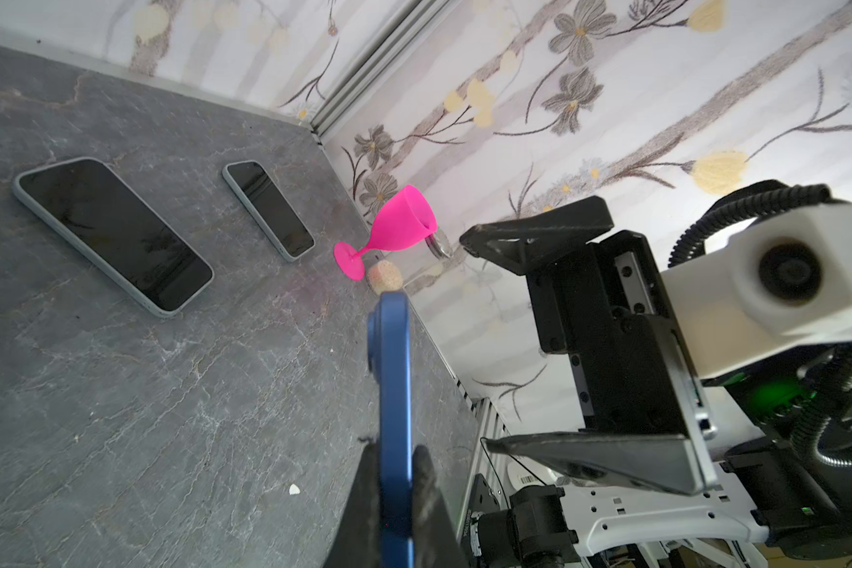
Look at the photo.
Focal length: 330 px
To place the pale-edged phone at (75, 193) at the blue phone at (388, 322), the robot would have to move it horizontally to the right in the image.
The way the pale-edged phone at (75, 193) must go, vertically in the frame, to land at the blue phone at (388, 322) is down.
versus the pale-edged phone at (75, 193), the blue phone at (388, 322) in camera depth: closer
